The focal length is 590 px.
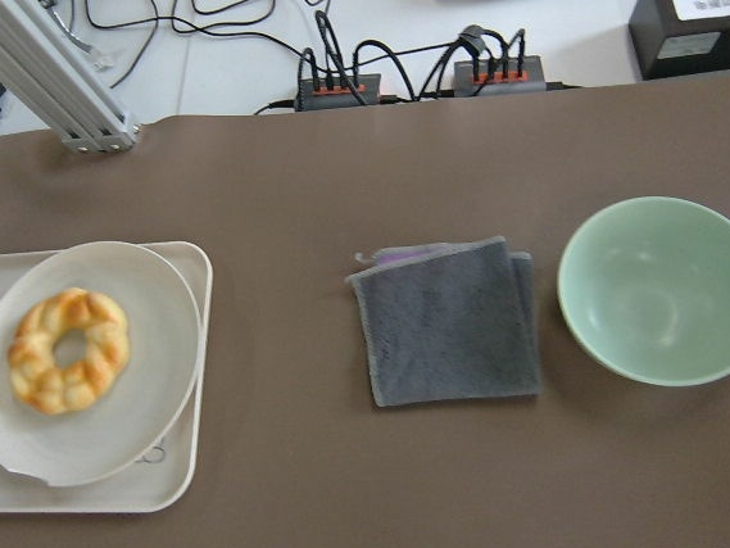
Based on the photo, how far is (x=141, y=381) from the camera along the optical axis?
1.586 feet

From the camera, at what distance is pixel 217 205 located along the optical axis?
0.542 m

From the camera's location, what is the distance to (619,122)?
513mm

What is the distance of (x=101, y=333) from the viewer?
48.4cm

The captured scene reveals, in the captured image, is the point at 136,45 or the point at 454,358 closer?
the point at 454,358

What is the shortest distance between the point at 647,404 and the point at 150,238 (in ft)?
1.417

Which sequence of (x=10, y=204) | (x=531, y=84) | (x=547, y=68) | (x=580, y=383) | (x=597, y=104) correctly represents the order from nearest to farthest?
1. (x=580, y=383)
2. (x=597, y=104)
3. (x=10, y=204)
4. (x=531, y=84)
5. (x=547, y=68)

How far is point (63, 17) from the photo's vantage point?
2.674 ft

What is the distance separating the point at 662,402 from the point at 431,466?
0.560 ft

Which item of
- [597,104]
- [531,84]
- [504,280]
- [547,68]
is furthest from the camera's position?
[547,68]

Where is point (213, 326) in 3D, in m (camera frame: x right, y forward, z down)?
(-0.126, 0.492, 0.044)

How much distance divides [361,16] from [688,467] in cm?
62.9

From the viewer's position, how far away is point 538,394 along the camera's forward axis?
0.438m

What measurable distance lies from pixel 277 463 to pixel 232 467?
0.035m

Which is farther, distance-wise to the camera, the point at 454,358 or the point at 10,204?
the point at 10,204

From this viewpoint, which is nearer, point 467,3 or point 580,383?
point 580,383

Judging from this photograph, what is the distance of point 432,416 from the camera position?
44.7cm

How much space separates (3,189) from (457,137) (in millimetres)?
453

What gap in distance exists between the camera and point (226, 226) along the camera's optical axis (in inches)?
20.97

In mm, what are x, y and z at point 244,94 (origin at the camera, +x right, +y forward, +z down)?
(-147, 718, -220)

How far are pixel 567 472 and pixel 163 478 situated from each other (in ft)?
0.986

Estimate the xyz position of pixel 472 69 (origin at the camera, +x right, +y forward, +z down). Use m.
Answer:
(0.121, 0.669, -0.230)

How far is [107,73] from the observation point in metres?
0.766
